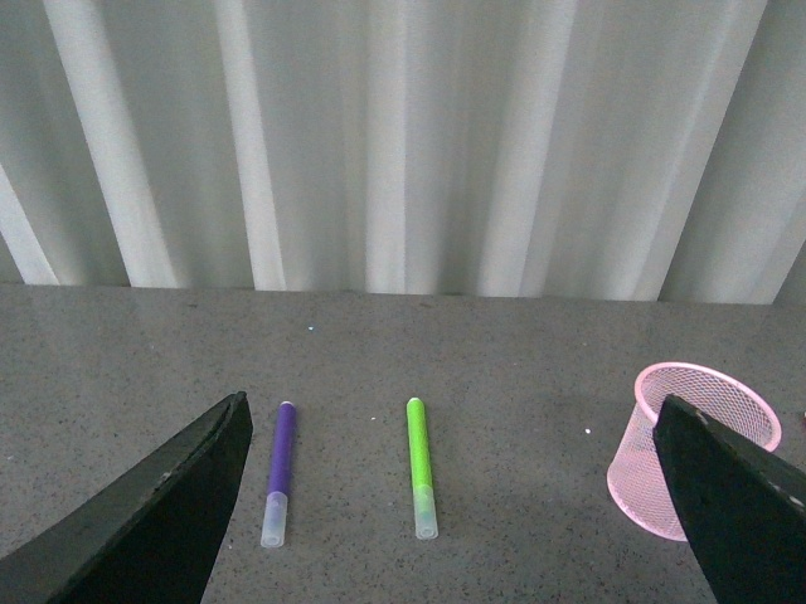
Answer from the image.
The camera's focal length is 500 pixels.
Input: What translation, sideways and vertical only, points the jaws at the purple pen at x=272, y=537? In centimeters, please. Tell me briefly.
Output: 10.0 centimeters left and 24.5 centimeters down, roughly.
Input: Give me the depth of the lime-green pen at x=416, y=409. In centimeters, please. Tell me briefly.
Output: Around 45.6 centimeters.
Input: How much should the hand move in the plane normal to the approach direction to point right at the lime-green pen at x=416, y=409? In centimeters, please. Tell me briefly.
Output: It's 0.4 centimeters right and 23.7 centimeters down.
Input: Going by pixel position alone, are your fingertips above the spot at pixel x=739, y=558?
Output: Yes.
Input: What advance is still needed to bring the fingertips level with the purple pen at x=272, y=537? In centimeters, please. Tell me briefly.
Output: 14.6 centimeters in the pointing direction.
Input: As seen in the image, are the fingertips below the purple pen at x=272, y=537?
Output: No.
